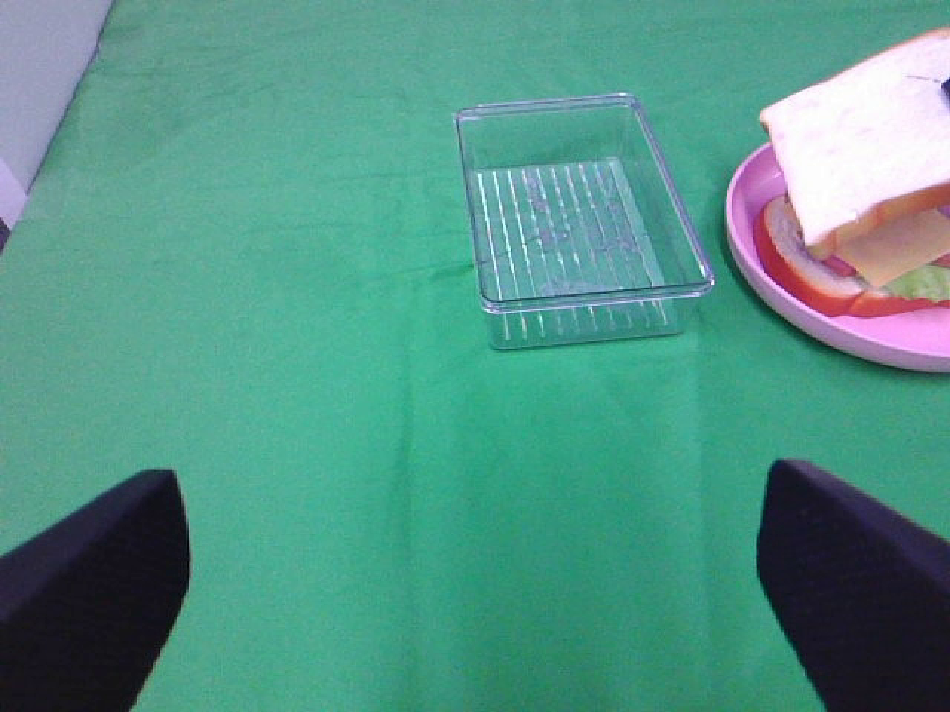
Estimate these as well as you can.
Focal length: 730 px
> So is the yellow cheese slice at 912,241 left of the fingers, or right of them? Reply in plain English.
In the photo, the yellow cheese slice at 912,241 is found to the right of the gripper.
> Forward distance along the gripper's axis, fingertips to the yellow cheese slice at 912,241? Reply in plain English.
The fingertips would draw even with the yellow cheese slice at 912,241 after a forward move of 34.1 cm.
